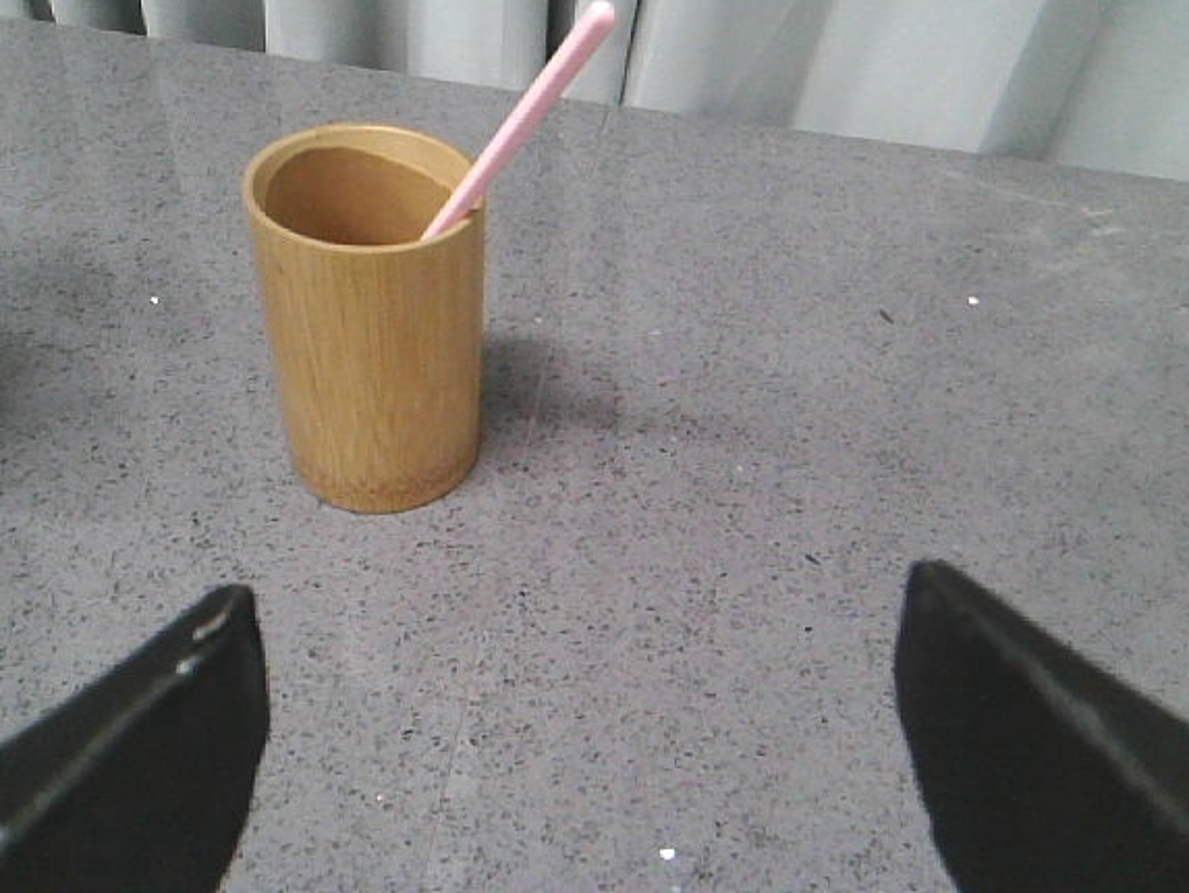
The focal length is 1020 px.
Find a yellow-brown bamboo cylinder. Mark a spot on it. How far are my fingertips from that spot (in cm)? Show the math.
Where the fingertips would meet: at (600, 651), depth ≈ 11.7 cm
Yellow-brown bamboo cylinder: at (368, 322), depth ≈ 33.6 cm
Forward = object depth − fingertip depth = 33.6 − 11.7 = 21.9 cm
Right of the fingertips ≈ -7.1 cm
Down from the fingertips ≈ -4.8 cm
Distance = √(forward² + right² + down²) = √(21.9² + (-7.1)² + (-4.8)²) = 23.5 cm
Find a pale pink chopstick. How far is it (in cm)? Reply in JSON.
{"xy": [517, 115], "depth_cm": 30.4}
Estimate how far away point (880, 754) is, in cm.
34.9
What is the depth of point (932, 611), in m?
0.103
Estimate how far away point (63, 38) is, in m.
0.673
